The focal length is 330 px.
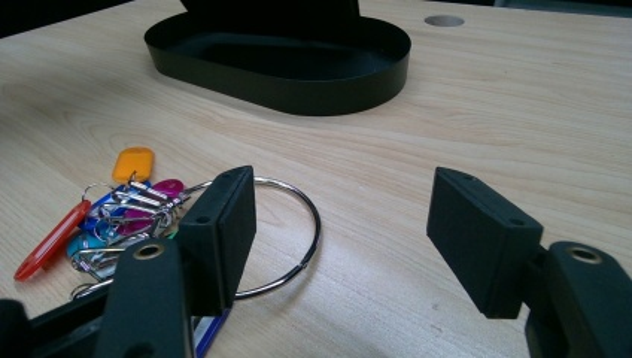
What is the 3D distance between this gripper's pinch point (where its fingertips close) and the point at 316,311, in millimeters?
58

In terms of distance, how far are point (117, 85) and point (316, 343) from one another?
31.7cm

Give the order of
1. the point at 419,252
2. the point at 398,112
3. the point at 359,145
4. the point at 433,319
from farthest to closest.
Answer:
1. the point at 398,112
2. the point at 359,145
3. the point at 419,252
4. the point at 433,319

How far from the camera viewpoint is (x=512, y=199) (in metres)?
0.181

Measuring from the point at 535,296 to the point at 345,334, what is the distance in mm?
82

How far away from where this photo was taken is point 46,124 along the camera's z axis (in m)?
0.272

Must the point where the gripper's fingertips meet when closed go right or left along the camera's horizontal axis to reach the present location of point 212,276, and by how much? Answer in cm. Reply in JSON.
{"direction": "left", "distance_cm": 3.1}

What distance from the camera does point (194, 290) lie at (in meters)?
0.072

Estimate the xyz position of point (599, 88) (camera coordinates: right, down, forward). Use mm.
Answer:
(236, -75, 267)

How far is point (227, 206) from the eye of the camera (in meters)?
0.078

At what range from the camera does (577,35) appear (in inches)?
14.06

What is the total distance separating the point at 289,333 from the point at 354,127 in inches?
6.08

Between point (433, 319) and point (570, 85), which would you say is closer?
point (433, 319)

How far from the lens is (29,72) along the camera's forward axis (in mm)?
357

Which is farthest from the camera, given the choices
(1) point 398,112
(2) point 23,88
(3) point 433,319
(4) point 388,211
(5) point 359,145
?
(2) point 23,88

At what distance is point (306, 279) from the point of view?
0.151 metres

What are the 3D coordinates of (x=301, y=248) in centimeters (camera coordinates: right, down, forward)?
(-0.7, 3.5, 16.4)

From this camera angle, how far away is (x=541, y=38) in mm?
358

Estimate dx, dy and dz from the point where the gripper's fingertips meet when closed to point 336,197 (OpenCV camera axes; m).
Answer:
(0.003, 0.005, 0.078)

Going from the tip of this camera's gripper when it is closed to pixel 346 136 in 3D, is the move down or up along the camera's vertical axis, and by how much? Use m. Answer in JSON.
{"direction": "up", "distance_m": 0.037}

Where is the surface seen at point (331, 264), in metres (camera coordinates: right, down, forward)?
(0.008, 0.042, 0.157)

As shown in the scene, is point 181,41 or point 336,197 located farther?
point 181,41

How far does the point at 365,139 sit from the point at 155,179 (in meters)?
0.144

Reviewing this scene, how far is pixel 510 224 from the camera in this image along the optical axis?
0.228ft

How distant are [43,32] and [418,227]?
589 millimetres

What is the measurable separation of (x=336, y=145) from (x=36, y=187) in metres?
0.201

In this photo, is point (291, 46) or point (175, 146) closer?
point (175, 146)
